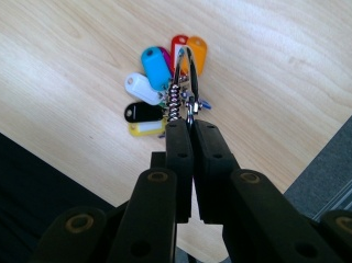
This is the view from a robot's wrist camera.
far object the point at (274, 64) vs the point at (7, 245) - The point at (7, 245).
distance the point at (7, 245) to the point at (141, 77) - 27 cm.
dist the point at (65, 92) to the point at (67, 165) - 8 cm.
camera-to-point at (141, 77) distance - 24 cm.
